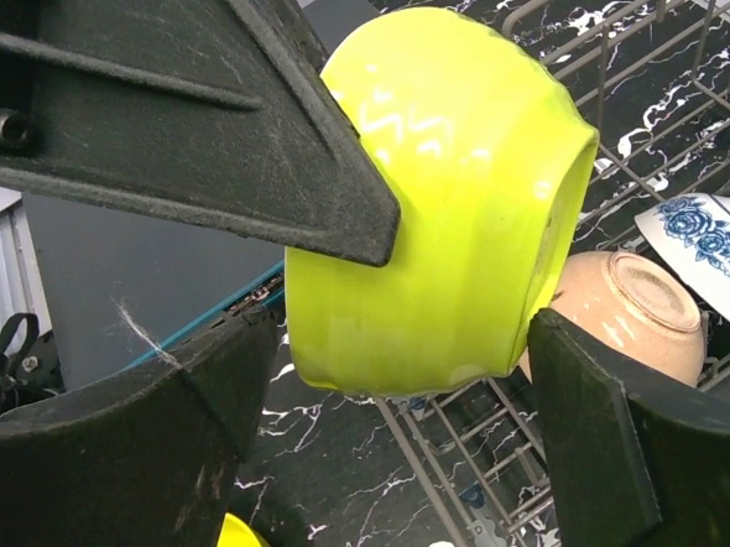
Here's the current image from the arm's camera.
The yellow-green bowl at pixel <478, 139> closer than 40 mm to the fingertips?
No
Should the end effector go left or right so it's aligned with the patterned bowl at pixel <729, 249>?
right
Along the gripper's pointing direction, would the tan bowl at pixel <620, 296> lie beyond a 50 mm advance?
Yes
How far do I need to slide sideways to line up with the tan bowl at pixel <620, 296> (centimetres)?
right 11.0
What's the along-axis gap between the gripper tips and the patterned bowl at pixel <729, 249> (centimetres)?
11.1
